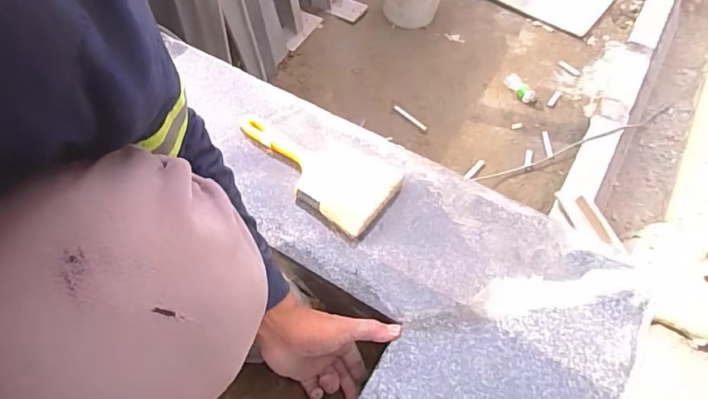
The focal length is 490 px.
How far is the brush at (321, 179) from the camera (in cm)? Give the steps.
Edges: (244, 118), (382, 214)
True size across the view ≈ 21.5 cm
Size in the image = sqrt((382 - 244)^2 + (214 - 118)^2) = 168 px
Distance = focal length * true size / size in the image = 490 * 21.5 / 168 = 62.7 cm
